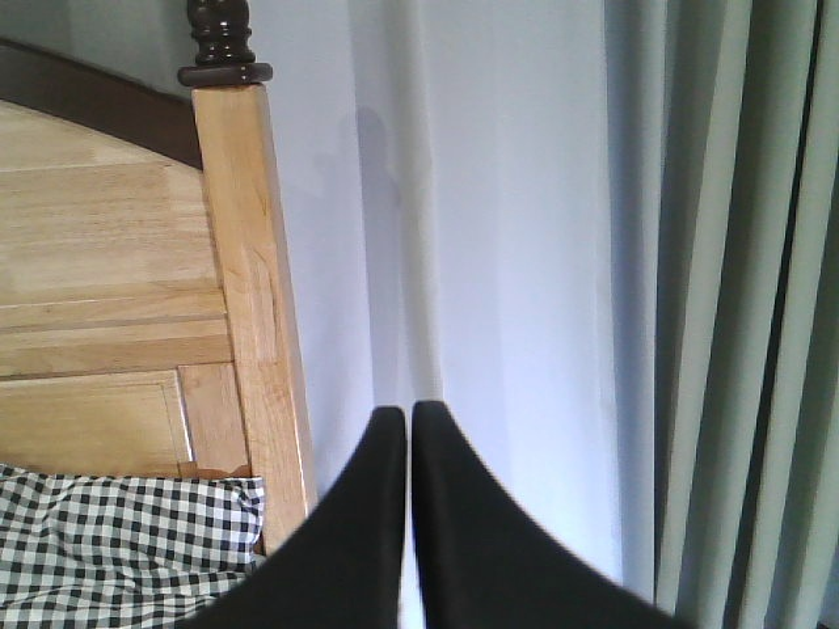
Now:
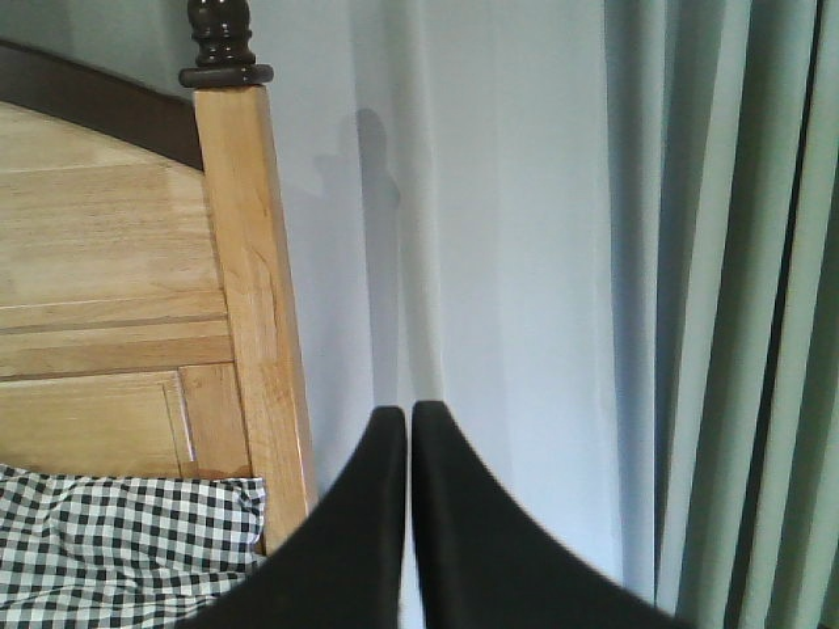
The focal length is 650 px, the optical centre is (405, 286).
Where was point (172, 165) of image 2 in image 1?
[171, 164]
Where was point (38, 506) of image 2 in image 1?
[37, 506]
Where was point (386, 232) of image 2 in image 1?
[385, 232]
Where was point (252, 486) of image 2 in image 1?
[251, 486]
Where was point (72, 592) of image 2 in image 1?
[71, 592]
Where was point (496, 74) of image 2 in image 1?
[496, 73]
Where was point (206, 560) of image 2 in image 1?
[205, 560]
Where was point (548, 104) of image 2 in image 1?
[548, 103]
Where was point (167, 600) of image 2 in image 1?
[166, 600]
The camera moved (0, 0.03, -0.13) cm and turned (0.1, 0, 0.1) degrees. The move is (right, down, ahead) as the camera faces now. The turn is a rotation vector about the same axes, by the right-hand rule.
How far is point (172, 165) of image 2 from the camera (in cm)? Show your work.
Match in image 1: (171, 164)
Lens distortion: small
Corrected for the turn = (171, 164) rotated by (-0.1, 0, -0.1) degrees = (171, 166)
Parallax in x = 171 - 172 = -1 px, too small to triangulate
Estimated depth ≈ 67.4 cm
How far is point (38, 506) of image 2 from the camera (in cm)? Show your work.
Match in image 1: (37, 506)
Lens distortion: small
Corrected for the turn = (37, 506) rotated by (-0.1, 0, -0.1) degrees = (37, 508)
Parallax in y = 508 - 506 = 2 px, too small to triangulate
Estimated depth ≈ 66.4 cm
